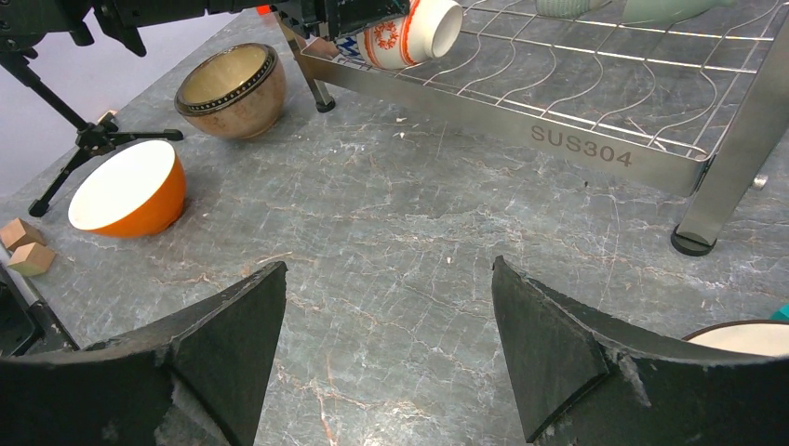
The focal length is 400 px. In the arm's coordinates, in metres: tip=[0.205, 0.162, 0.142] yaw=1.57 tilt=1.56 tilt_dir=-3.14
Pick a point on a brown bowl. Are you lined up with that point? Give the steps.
Brown bowl: at (234, 111)
Going straight down, the gripper lands at: (450, 380)
Error right in the image ≈ -0.195 m
Error up in the image ≈ 0.274 m
Image right, in the arm's axes = (cos(yaw), sin(yaw)) = (cos(1.57), sin(1.57)) = (0.001, 1.000)
Image up, in the arm's axes = (-sin(yaw), cos(yaw)) = (-1.000, 0.001)
Move = error right × image right + error up × image up = -0.195 × (0.001, 1.000) + 0.274 × (-1.000, 0.001) = (-0.274, -0.195) m
Target = tip + move = (0.205, 0.162) + (-0.274, -0.195) = (-0.069, -0.033) m
Distance to move = √((-0.274)² + (-0.195)²) = 0.336 m
Lined up (within 0.02 m)? 0.336 ≥ 0.02, so no
